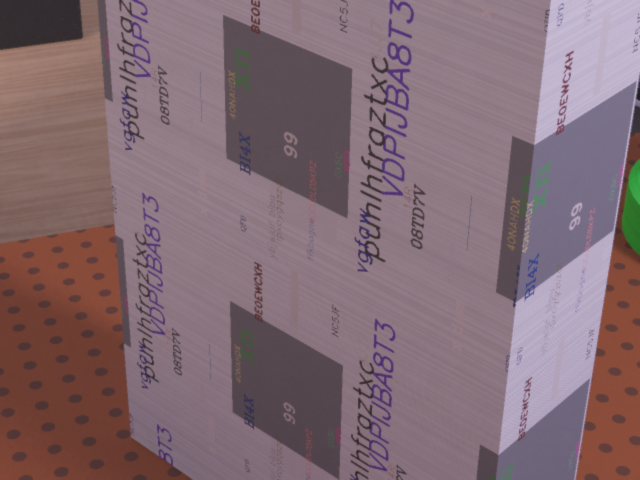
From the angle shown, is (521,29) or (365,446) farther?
(365,446)

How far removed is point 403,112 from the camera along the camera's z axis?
0.425m

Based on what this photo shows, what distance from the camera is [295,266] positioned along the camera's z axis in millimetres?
493

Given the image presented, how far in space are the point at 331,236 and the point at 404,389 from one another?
5.8 centimetres

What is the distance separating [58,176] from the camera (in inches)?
86.24

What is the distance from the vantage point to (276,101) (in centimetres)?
46.3

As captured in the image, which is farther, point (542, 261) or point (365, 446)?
point (365, 446)

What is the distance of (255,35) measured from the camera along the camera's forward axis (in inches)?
17.99

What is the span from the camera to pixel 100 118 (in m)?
2.346

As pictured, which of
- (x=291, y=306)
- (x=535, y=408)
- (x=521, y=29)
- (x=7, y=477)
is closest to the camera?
(x=521, y=29)

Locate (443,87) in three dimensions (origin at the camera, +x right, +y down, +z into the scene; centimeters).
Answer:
(3.6, -4.4, 41.0)

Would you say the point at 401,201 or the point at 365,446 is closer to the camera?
the point at 401,201

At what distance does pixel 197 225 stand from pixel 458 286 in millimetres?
122

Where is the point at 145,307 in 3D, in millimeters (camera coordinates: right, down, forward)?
(-70, 27, 571)

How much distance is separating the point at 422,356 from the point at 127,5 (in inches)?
6.32

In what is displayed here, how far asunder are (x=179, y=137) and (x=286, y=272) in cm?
6.3

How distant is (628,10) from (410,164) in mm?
79

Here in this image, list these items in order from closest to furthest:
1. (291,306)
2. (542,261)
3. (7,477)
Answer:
(542,261) → (291,306) → (7,477)

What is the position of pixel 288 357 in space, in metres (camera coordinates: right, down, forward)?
(-0.012, 0.043, 0.518)

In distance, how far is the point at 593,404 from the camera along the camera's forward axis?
648 millimetres

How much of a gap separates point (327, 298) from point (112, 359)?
0.693 feet

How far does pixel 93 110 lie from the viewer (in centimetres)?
236.8

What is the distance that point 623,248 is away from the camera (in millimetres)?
755
